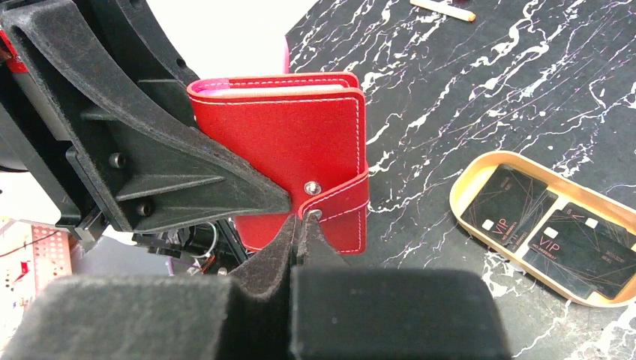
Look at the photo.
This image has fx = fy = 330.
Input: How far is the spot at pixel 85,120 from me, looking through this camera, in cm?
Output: ~12.5 cm
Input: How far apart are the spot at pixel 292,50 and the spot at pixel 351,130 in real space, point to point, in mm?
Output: ~597 mm
